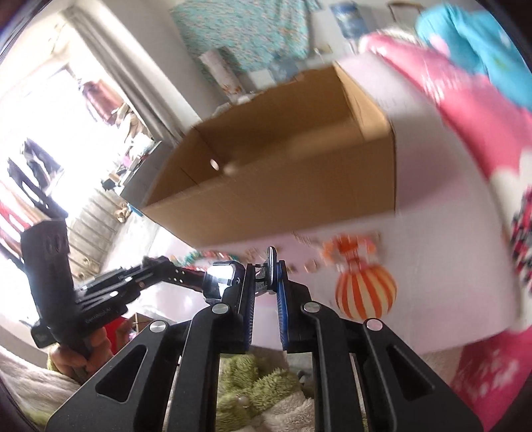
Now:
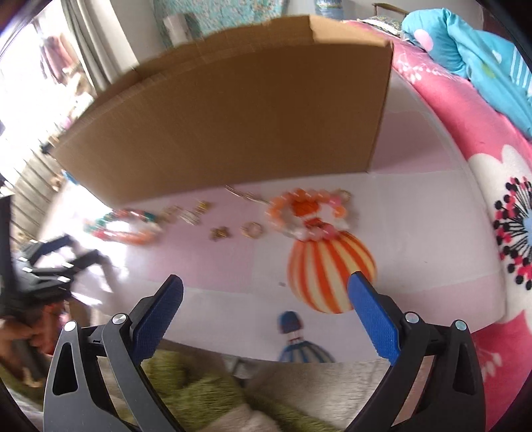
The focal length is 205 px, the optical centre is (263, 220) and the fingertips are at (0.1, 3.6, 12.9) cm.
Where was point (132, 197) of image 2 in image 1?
[216, 241]
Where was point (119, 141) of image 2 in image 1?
[208, 208]
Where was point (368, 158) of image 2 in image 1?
[393, 201]
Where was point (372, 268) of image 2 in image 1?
[394, 292]
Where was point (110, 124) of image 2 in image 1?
[201, 199]
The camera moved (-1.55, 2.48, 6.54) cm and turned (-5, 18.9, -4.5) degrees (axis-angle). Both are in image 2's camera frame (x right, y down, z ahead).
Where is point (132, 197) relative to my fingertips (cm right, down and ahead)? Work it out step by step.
Match in image 1: (216, 241)
Lens distortion: too large to triangulate
Depth ≈ 20.8 cm
Right of the camera ≈ -15.7 cm
Down from the camera ≈ -2.8 cm
Offset = (right, down, depth) - fingertips = (-15.7, -2.8, 20.8) - (0.1, 3.6, 12.9) = (-15.8, -6.4, 7.9) cm
Is that point where the fingertips would close? no
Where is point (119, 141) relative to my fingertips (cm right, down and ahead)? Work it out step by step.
Match in image 1: (208, 208)
Lens distortion: too large to triangulate
Depth ≈ 13.3 cm
Right of the camera ≈ -12.3 cm
Down from the camera ≈ -6.8 cm
Offset = (right, down, depth) - fingertips = (-12.3, -6.8, 13.3) - (0.1, 3.6, 12.9) = (-12.4, -10.4, 0.4) cm
Is that point where the fingertips would close? no
